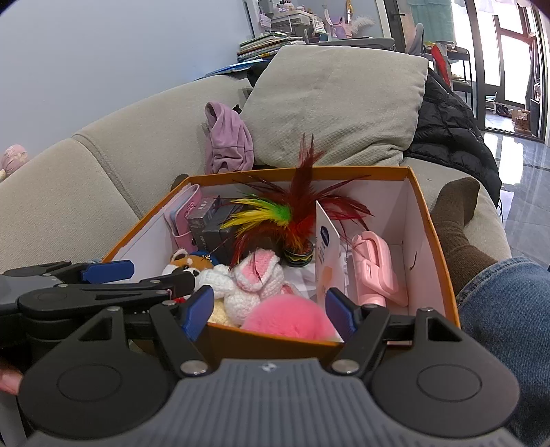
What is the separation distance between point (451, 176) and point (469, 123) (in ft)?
0.68

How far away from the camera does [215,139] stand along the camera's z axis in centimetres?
54.0

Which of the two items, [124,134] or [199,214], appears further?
[124,134]

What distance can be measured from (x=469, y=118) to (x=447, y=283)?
23.30 inches

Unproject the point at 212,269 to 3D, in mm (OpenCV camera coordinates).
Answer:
(-55, 34, 246)

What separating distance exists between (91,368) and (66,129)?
2.356ft

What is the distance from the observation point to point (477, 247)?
28.8 centimetres

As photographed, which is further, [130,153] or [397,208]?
[130,153]

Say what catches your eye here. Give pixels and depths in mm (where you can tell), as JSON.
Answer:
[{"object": "feather shuttlecock", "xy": [292, 213], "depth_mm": 281}, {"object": "pink pompom", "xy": [289, 318]}, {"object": "crochet bunny", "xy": [258, 275], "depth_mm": 234}, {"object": "orange-rimmed cardboard box", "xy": [343, 173], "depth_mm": 267}]

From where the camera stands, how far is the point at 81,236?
1.280ft

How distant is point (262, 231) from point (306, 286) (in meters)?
0.08

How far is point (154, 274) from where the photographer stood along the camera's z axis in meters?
0.28

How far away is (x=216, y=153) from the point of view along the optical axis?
55.0 cm

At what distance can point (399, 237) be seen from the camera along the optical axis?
0.950 ft

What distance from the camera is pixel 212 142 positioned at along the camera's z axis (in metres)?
0.55

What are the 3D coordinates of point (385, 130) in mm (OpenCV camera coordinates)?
(214, -194, 424)

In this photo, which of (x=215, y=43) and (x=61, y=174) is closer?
(x=61, y=174)

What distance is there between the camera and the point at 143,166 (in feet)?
1.61
